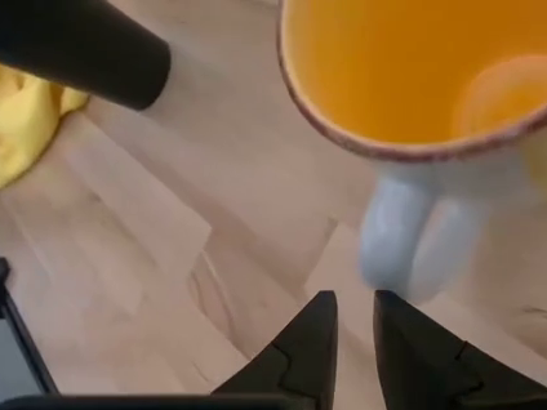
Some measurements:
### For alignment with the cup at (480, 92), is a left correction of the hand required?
No.

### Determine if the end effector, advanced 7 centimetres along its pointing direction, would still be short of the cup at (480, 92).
Yes.

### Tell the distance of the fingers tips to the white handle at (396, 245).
1.9 centimetres.

